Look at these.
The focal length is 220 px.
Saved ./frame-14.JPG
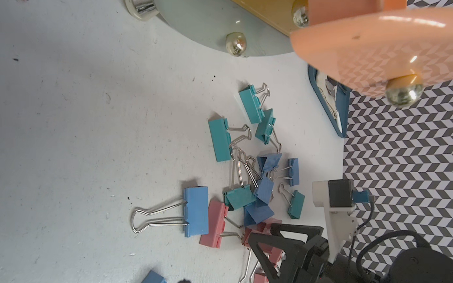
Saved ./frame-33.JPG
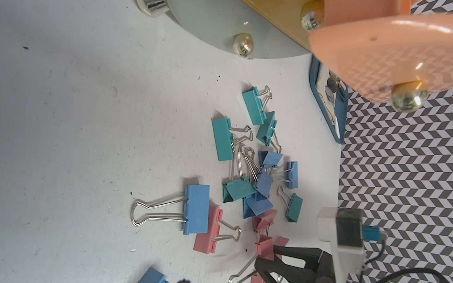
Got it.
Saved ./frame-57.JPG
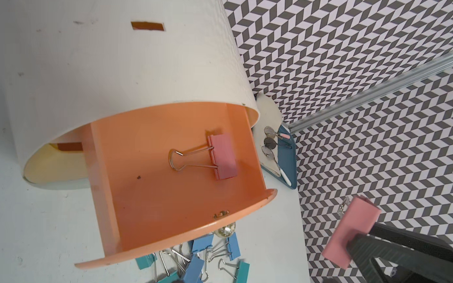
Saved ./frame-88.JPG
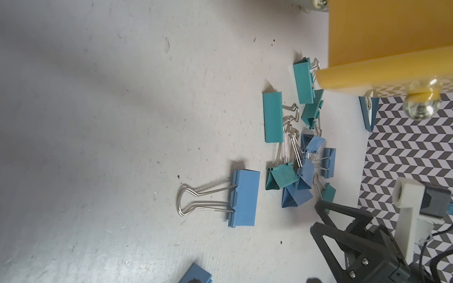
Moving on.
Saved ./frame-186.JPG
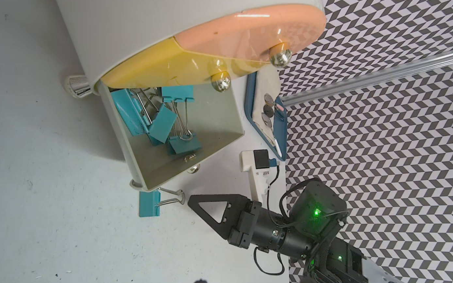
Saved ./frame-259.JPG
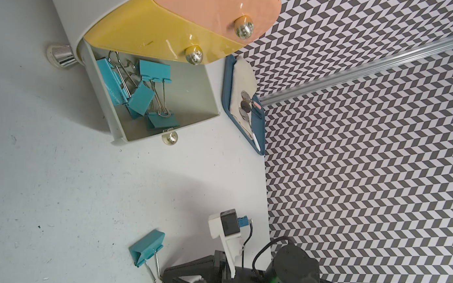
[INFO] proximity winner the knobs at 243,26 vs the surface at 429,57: knobs at 243,26
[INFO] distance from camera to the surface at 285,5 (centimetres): 61.4
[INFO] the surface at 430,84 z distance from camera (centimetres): 73.3
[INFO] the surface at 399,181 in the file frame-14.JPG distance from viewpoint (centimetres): 68.1
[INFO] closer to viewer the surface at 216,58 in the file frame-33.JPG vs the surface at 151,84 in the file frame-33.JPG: surface at 151,84 in the file frame-33.JPG
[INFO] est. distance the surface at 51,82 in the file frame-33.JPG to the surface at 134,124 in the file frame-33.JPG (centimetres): 6.4
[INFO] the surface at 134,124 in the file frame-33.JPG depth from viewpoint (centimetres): 21.3
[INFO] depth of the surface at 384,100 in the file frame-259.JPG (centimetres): 79.0
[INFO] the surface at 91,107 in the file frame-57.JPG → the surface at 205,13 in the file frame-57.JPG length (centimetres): 13.2
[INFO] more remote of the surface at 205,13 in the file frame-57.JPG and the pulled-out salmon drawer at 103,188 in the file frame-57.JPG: surface at 205,13 in the file frame-57.JPG
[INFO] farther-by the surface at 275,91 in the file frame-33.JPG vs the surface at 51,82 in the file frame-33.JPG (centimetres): 25.7
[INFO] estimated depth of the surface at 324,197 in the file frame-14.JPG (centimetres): 24.7
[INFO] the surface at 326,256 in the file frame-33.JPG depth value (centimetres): 25.8
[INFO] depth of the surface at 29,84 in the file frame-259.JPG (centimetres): 25.9
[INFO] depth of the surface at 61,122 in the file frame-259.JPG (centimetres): 27.7
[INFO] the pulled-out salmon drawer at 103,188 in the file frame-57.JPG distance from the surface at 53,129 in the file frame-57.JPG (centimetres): 5.0
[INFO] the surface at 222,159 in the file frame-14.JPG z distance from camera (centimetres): 29.2
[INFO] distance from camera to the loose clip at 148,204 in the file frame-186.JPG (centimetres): 31.2
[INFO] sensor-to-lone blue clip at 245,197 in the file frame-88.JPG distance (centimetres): 20.8
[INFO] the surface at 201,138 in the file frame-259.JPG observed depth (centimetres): 53.5
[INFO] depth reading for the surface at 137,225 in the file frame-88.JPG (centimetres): 14.5
